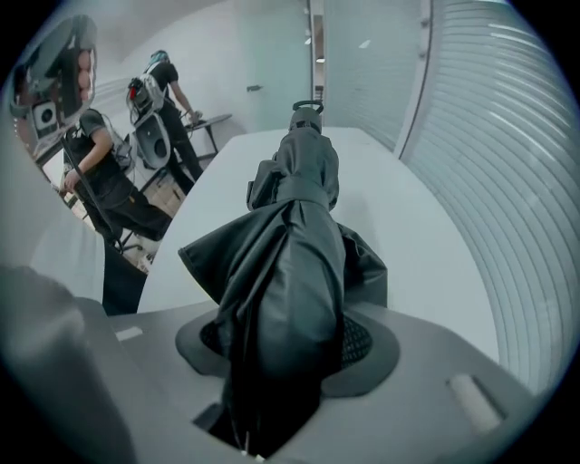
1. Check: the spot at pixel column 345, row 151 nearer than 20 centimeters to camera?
no
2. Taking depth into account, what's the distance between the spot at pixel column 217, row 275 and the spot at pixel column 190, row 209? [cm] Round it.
Straight line: 25 centimeters.
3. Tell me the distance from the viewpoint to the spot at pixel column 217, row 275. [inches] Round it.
Maybe 3 inches.
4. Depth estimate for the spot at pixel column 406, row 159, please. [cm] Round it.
Estimated at 31 centimeters.
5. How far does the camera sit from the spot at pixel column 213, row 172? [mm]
Maybe 334 millimeters.
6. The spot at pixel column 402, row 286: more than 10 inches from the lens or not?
no
